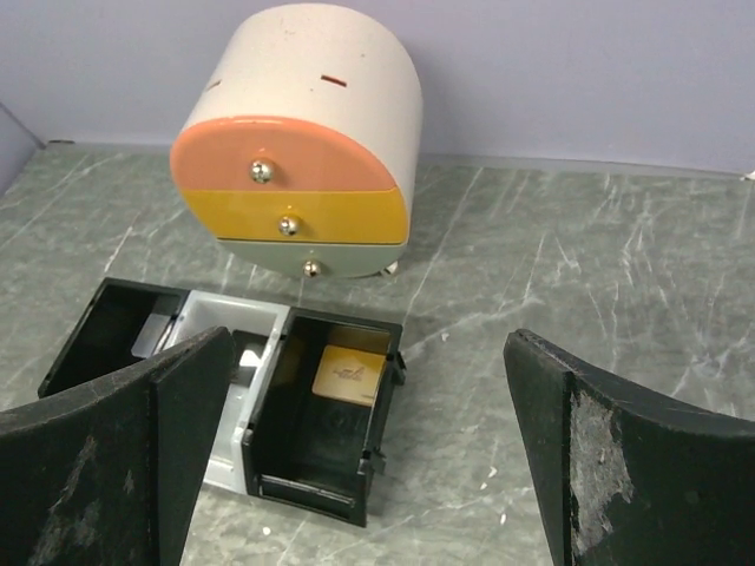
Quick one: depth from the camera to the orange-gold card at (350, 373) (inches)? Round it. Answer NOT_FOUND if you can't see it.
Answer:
20 inches
